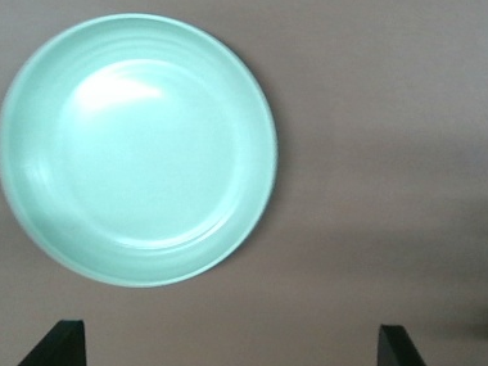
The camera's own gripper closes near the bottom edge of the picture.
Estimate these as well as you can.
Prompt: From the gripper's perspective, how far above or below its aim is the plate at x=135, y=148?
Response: Around 5.6 cm up, I think.

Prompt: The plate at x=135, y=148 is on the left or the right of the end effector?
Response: Left, judging by the image.

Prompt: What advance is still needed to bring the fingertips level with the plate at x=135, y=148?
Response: It's 21.8 cm.

